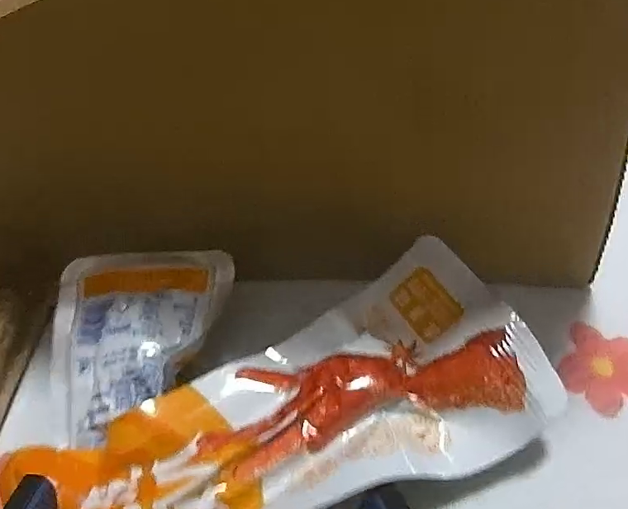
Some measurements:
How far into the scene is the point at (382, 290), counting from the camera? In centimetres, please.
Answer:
Looks like 15.4 centimetres.
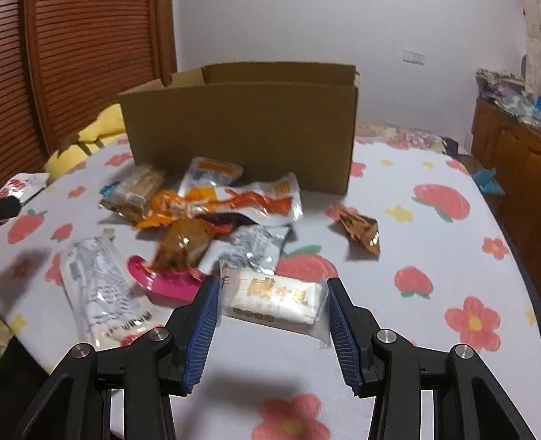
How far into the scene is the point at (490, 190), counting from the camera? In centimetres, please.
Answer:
Looks like 125.0 centimetres.
